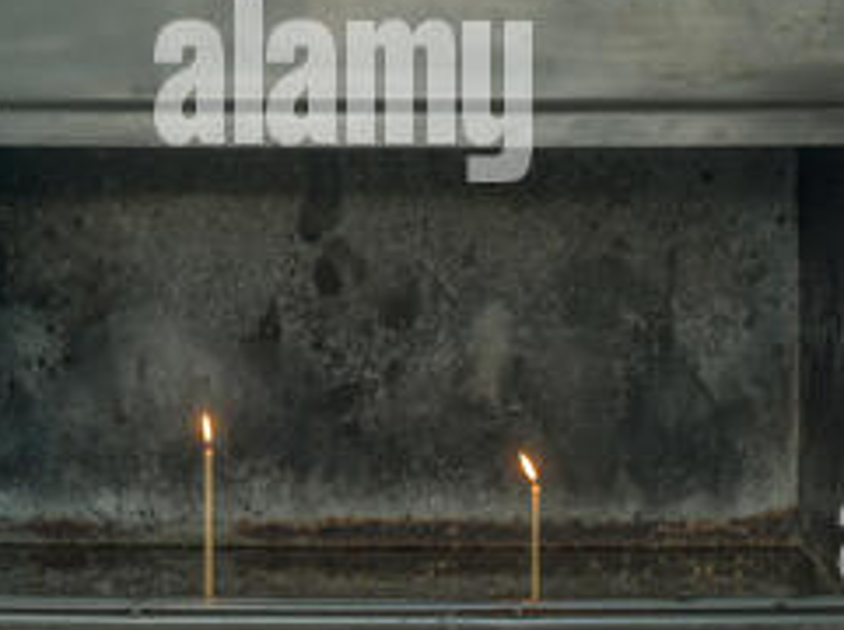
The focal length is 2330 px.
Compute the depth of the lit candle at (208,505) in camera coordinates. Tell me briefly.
Somewhere near 2.34 m.
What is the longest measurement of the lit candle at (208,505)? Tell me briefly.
Around 0.18 m long.
